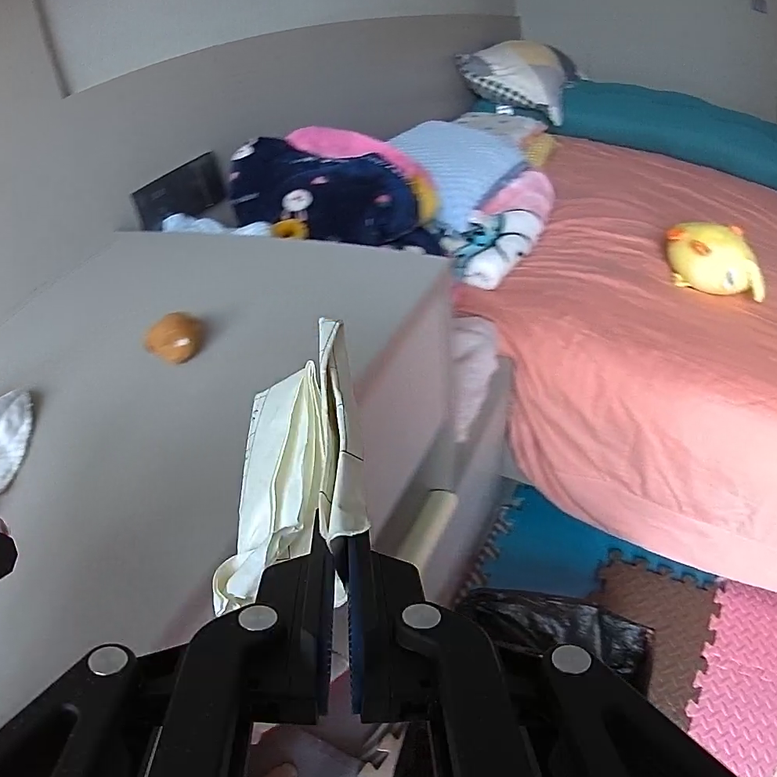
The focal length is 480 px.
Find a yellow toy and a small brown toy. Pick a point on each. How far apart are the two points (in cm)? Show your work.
Yellow toy: pixel (710, 258), depth ~ 66.6 cm
Small brown toy: pixel (174, 339), depth ~ 32.6 cm
Offset in the image plane ~ 83.1 cm
Depth offset = 66.6 - 32.6 = 34.0 cm
Straight-line distance = sqrt(offset in the image plane**2 + depth offset**2) = sqrt(83.1**2 + 34.0**2) = 89.8 cm
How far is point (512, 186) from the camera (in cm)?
90.7
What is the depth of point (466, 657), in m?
0.067
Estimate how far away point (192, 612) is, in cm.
20.9
